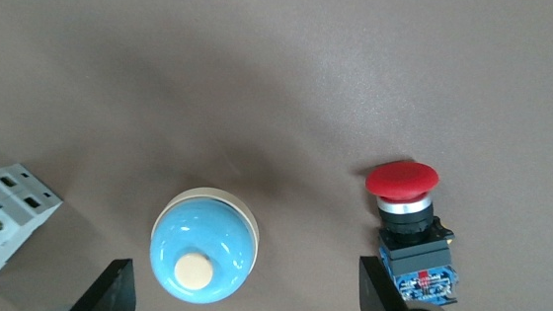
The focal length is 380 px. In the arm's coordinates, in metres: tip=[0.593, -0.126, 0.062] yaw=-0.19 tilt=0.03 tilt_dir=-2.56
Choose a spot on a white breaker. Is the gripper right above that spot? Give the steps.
White breaker: at (5, 202)
Where the gripper would land: (255, 207)
Gap right in the image ≈ -0.128 m
Gap up in the image ≈ 0.016 m
Image right, in the arm's axes = (cos(yaw), sin(yaw)) = (cos(-0.19), sin(-0.19)) = (0.982, -0.189)
Image up, in the arm's axes = (-sin(yaw), cos(yaw)) = (0.189, 0.982)
Move = gap right × image right + gap up × image up = -0.128 × (0.982, -0.189) + 0.016 × (0.189, 0.982) = (-0.123, 0.040) m
New position = tip + move = (0.593, -0.126) + (-0.123, 0.040) = (0.470, -0.086) m
Distance to move = √((-0.123)² + 0.040²) = 0.129 m
Lined up (within 0.02 m)? 0.129 ≥ 0.02, so no
